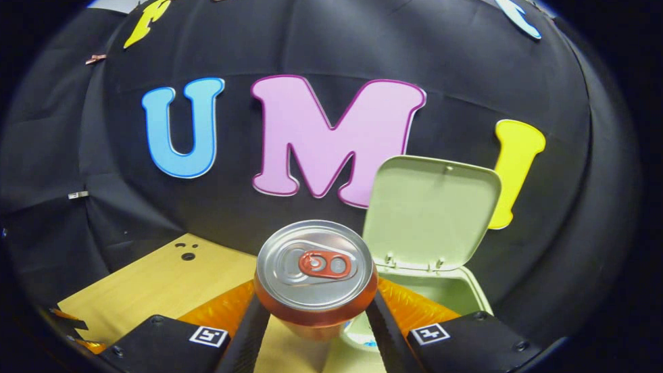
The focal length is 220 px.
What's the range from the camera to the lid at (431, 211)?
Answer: around 27.2 centimeters
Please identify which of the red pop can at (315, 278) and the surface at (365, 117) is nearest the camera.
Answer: the red pop can at (315, 278)
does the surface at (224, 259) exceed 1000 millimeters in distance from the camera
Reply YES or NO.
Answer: NO
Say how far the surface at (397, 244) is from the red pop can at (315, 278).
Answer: around 24.1 centimeters
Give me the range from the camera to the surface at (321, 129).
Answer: around 41.4 centimeters
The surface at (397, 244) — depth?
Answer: around 29.7 centimeters
